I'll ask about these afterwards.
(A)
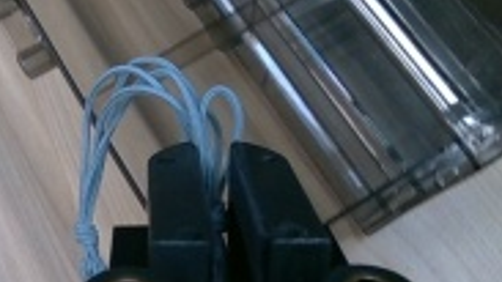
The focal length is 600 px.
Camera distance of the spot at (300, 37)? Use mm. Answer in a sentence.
I'd say 293 mm.
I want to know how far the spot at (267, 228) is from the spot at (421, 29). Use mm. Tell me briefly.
Estimated: 245 mm.
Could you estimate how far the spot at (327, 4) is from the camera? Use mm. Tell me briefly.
Estimated at 299 mm.
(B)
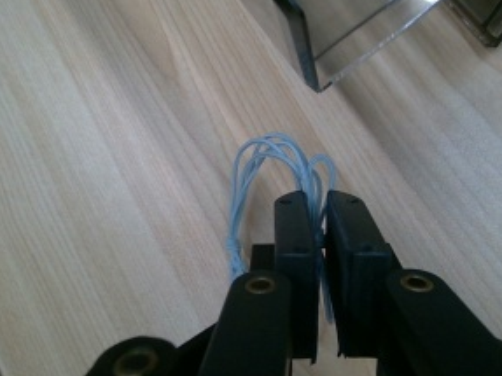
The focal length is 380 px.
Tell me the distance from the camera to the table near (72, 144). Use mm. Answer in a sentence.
It's about 169 mm away.
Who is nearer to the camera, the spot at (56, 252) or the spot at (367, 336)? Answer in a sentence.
That would be the spot at (367, 336).
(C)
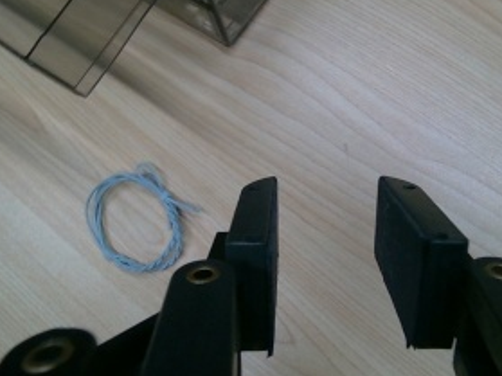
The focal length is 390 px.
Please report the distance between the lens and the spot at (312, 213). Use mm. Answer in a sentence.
It's 217 mm away.
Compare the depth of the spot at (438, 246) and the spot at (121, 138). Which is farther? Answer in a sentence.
The spot at (121, 138) lies farther out.
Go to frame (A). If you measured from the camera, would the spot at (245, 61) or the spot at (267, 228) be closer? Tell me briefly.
The spot at (267, 228), it seems.
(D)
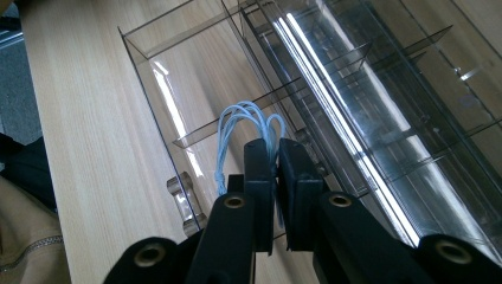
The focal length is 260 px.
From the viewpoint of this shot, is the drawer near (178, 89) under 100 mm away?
no
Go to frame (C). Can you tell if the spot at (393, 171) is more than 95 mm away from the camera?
yes
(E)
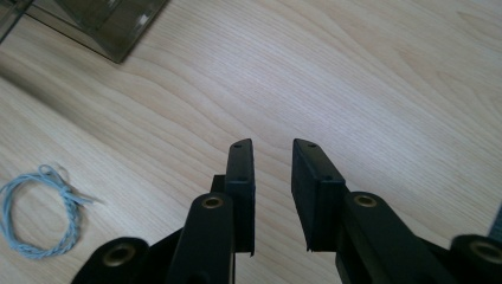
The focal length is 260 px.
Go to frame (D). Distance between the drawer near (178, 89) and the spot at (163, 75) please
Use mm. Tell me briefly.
Roughly 22 mm in a straight line.
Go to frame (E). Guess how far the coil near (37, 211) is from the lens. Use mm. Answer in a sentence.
Its depth is about 176 mm.
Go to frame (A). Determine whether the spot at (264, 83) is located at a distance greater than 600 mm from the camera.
no
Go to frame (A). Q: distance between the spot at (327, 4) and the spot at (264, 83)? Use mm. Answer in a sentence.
I get 52 mm.
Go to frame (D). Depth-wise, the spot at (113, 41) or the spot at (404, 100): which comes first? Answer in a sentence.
It's the spot at (404, 100).
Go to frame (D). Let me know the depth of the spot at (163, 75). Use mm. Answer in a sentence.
It's roughly 257 mm from the lens.
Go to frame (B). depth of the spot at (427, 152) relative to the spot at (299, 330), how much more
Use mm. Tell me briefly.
Looks like 64 mm.
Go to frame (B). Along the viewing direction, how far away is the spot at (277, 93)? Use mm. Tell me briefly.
Close to 155 mm.
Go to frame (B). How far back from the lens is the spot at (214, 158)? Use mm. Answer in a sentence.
The depth is 156 mm.
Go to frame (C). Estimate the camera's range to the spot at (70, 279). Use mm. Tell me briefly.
Depth: 232 mm.
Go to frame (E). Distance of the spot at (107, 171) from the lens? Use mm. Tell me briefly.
Approximately 182 mm.
